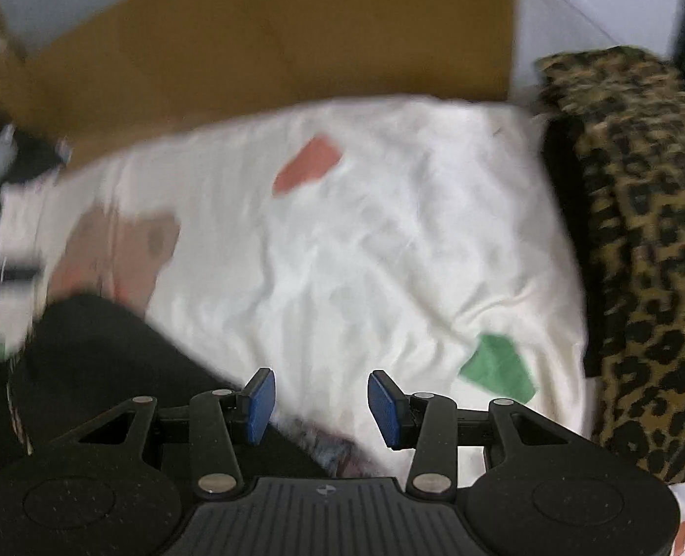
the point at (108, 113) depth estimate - 487 millimetres.
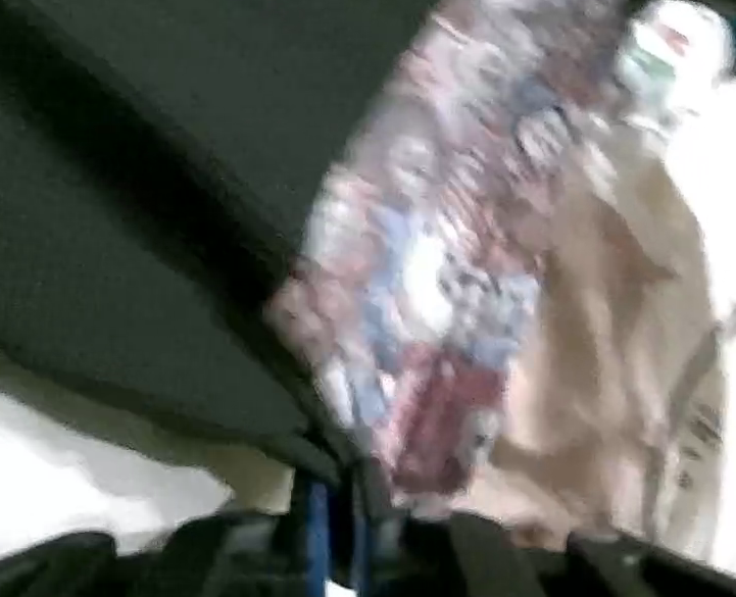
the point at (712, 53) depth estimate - 449 millimetres.
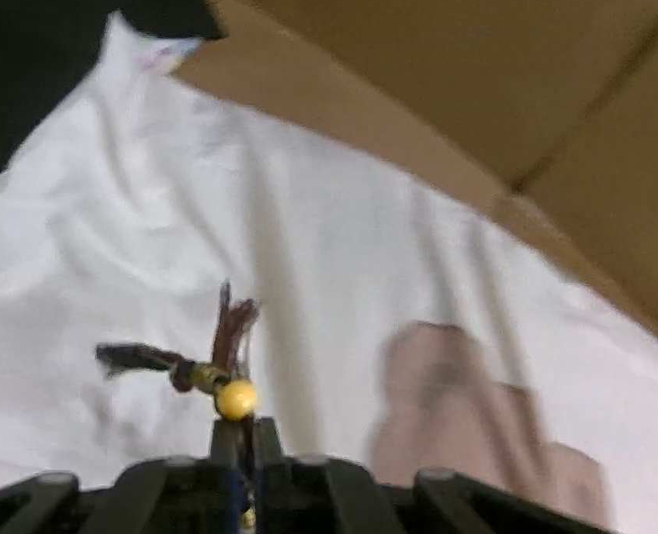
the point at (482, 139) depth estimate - 471 millimetres.
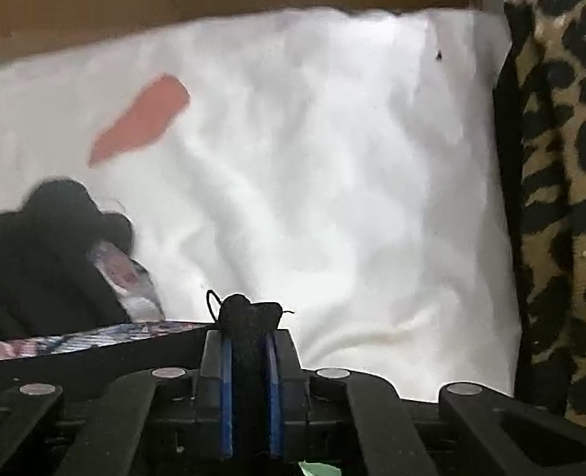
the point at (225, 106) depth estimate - 360 millimetres.
